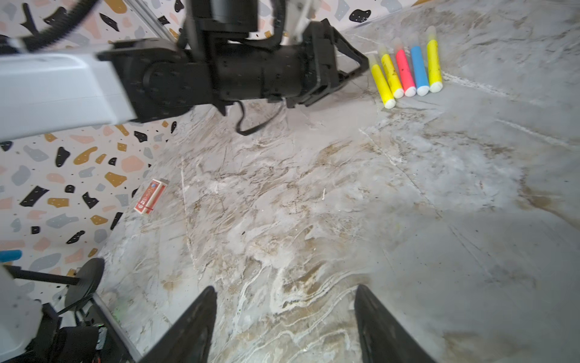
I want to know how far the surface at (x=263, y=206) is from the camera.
approx. 355 millimeters

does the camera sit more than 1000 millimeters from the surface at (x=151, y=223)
no

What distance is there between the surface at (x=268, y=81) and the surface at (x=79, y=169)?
approx. 674 millimeters

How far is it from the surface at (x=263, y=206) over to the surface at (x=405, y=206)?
approx. 214 millimeters

